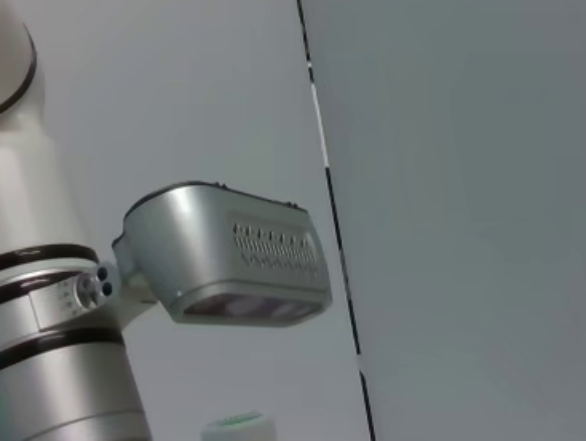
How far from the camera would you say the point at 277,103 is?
Roughly 991mm.

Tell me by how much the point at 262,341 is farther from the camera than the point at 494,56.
Roughly 210mm.

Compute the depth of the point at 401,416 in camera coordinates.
The point at 401,416 sits about 951mm away.

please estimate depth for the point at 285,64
The depth is 999mm.

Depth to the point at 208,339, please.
Maybe 945mm.

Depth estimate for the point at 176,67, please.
Close to 955mm.

